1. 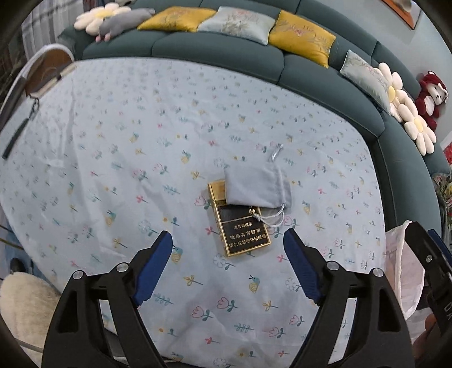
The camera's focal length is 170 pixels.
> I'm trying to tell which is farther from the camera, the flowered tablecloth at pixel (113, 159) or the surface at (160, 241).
the flowered tablecloth at pixel (113, 159)
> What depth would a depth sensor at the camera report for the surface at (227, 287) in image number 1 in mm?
172 millimeters
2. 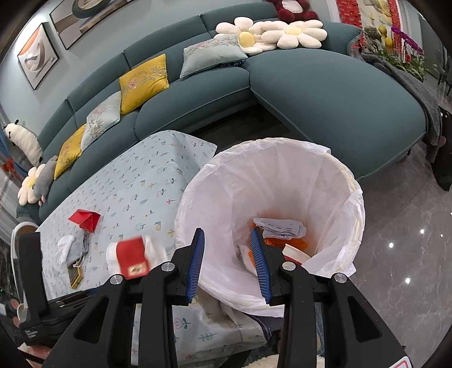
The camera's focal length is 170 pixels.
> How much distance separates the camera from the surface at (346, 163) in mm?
362 millimeters
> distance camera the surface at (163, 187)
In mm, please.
326 millimeters
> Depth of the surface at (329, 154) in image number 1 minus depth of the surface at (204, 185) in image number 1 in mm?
81 millimeters
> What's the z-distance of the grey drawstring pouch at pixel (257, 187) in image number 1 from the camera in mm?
219 millimeters
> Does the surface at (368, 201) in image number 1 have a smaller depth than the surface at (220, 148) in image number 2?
yes
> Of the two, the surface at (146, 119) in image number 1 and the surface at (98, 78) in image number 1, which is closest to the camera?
the surface at (146, 119) in image number 1
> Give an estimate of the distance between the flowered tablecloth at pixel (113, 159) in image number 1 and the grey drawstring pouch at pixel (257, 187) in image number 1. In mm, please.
215 millimeters
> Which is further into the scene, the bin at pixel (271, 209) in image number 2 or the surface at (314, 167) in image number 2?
the bin at pixel (271, 209) in image number 2
